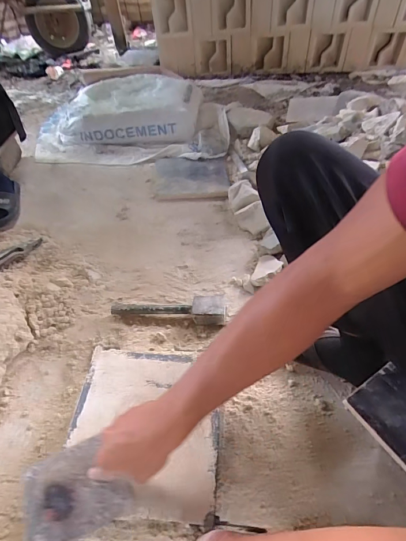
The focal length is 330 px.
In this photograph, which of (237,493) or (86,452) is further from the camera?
(237,493)

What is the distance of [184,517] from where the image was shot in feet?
1.390

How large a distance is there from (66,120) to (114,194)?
43.1cm

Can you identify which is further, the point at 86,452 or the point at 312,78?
the point at 312,78

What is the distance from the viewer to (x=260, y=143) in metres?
1.198

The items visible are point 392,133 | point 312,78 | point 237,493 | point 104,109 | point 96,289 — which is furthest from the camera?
point 312,78

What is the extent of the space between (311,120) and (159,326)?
1.041 m

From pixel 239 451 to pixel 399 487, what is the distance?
0.262 m

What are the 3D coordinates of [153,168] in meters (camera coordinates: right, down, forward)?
(-0.178, -0.363, 1.185)

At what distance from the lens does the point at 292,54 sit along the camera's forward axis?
179.9 centimetres

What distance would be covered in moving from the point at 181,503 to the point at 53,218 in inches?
33.43

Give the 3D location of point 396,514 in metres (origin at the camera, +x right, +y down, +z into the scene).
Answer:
(0.300, 0.379, 0.516)

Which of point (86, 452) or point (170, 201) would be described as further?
point (170, 201)

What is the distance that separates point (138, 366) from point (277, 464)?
290 millimetres

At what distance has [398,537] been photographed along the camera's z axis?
276 millimetres

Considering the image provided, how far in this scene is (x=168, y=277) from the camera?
2.812ft

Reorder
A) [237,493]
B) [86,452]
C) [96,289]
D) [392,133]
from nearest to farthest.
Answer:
1. [86,452]
2. [237,493]
3. [96,289]
4. [392,133]

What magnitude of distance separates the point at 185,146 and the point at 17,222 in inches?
24.88

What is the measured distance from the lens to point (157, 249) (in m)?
0.923

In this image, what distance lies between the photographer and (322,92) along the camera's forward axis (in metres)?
1.566

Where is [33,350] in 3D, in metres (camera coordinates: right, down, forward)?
(-0.369, 0.175, 0.722)

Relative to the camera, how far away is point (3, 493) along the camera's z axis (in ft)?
1.822

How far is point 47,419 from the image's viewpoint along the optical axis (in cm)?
63.6
